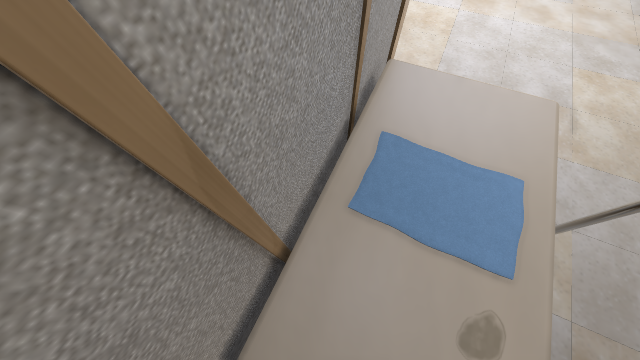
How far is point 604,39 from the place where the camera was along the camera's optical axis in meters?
1.820

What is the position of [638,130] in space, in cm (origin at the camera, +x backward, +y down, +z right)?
(-143.6, -30.8, 198.2)

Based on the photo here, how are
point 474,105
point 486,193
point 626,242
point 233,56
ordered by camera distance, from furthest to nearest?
point 626,242 > point 474,105 > point 486,193 > point 233,56

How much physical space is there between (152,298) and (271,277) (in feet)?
1.527

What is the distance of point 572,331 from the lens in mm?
996

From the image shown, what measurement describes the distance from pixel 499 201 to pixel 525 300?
252mm

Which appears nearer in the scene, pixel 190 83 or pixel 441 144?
pixel 190 83

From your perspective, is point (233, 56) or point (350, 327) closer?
point (233, 56)

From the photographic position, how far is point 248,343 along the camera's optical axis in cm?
53.9

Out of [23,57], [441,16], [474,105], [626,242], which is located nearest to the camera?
[23,57]

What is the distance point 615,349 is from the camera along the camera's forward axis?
0.963 metres

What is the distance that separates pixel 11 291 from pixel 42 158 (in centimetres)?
8.5

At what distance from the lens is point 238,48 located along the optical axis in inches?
9.13

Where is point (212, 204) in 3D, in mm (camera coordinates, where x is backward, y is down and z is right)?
(-272, 29, -127)

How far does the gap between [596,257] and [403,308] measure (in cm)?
128.0

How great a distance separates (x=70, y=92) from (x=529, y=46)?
265.4 cm

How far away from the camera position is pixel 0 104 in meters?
0.109

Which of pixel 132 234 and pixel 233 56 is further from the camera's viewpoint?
pixel 233 56

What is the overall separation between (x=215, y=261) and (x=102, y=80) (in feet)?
0.929

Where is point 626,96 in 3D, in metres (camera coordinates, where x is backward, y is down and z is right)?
(-1.558, -0.564, 2.071)

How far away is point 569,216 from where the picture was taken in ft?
3.986

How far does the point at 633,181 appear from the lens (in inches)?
50.73

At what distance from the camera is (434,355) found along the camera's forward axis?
512 mm
